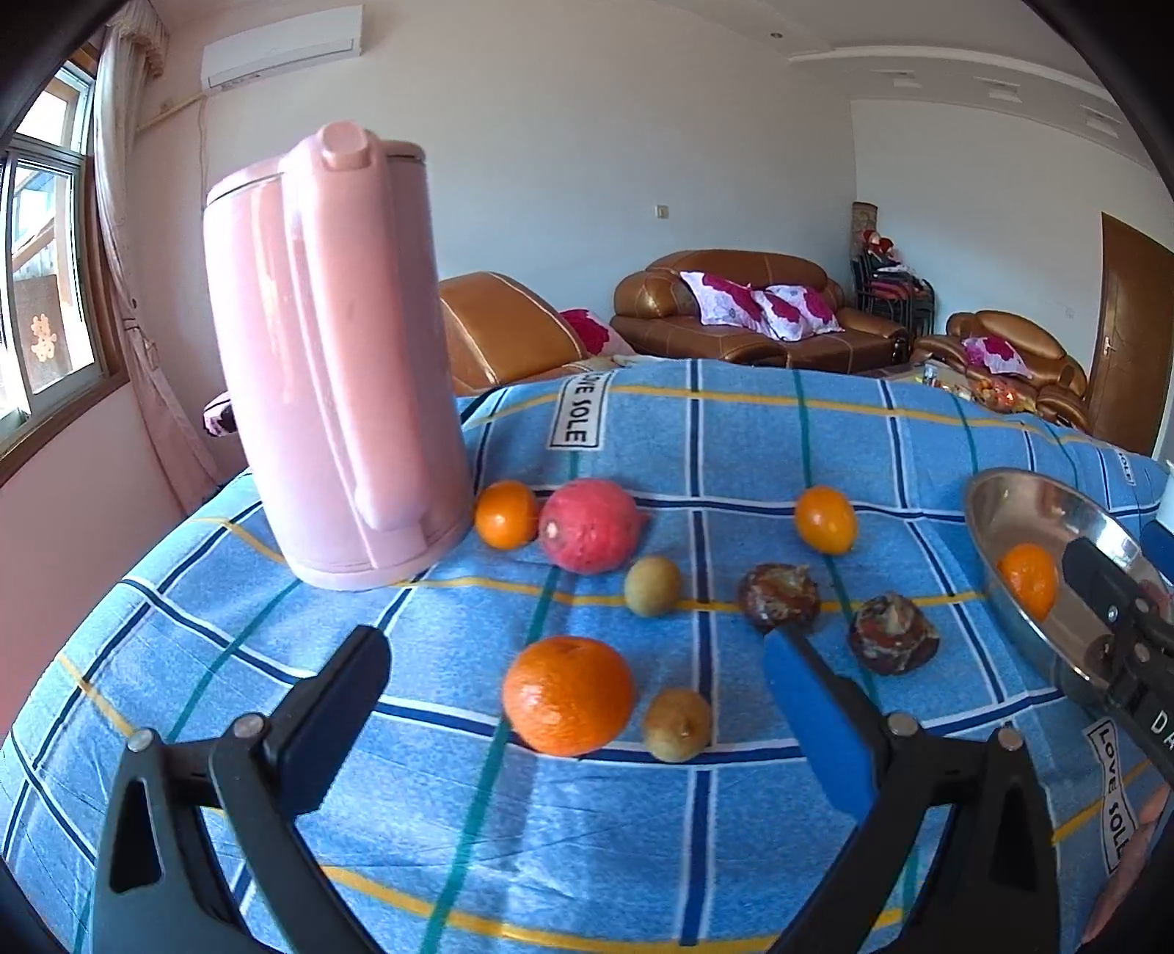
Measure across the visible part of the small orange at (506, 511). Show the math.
Physical span ≈ 3.9 cm
Endpoints: (506, 481), (506, 550)
Apparent span = 550 - 481 = 69 px
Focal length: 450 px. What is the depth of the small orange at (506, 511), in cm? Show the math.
Depth = focal length · physical span / apparent span = 450 · 3.9 / 69 = 25.4 cm
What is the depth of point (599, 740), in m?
0.14
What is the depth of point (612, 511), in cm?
21.7
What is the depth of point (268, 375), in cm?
16.3
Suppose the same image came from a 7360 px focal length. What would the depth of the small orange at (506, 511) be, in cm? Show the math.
Depth = focal length · physical span / apparent span = 7360 · 3.9 / 69 = 416.0 cm
